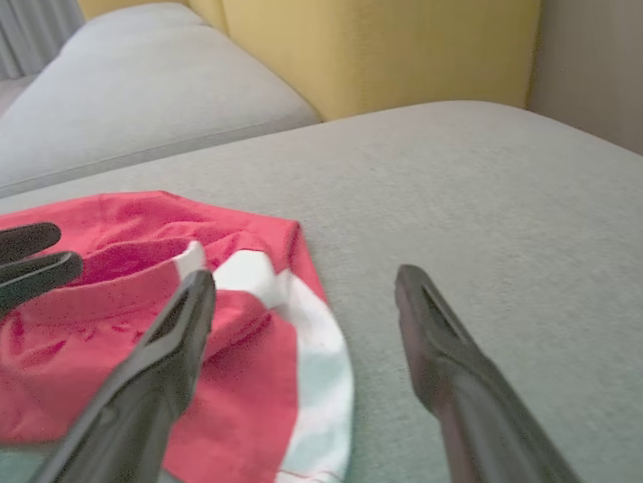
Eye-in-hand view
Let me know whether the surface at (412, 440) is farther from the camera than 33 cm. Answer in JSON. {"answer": false}
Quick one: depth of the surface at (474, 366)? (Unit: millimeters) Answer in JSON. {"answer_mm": 75}
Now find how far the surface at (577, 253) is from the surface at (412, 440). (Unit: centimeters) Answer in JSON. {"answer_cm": 15.8}
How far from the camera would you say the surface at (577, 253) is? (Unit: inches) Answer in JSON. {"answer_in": 10.5}
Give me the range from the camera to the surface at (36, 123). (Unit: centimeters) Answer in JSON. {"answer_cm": 69.0}
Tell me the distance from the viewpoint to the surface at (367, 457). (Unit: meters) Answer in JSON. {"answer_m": 0.182}
